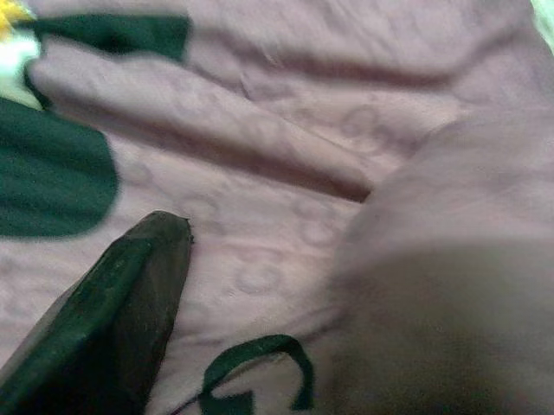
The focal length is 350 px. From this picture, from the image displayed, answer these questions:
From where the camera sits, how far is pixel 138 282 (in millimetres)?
68

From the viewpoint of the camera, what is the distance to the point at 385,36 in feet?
0.42

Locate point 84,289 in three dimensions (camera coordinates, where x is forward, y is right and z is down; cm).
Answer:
(6.1, -3.3, 1.5)

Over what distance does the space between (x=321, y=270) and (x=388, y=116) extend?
6.4cm

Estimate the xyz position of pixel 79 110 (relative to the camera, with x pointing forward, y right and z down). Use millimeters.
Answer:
(107, -59, -28)

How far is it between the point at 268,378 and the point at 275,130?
0.07 meters

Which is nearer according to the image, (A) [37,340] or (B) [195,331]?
(A) [37,340]

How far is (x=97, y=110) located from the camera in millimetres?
107

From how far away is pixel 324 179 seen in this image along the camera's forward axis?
11.5 centimetres

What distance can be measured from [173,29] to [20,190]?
0.07 metres

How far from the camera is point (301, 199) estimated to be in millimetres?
110

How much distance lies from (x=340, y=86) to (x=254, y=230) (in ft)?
0.21

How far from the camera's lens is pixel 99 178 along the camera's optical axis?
9.9 cm

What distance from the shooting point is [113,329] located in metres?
0.06

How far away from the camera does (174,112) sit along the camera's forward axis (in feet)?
0.36

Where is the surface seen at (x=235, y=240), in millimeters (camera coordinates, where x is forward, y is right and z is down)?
(103, -11, 11)

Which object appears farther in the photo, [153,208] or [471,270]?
[153,208]

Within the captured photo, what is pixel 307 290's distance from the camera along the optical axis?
9.3 cm

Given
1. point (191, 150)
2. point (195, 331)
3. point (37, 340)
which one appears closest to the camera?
point (37, 340)

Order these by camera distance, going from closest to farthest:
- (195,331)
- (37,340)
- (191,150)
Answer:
(37,340)
(195,331)
(191,150)

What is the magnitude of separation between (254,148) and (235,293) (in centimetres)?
4.5

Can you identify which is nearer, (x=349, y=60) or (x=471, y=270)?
(x=471, y=270)
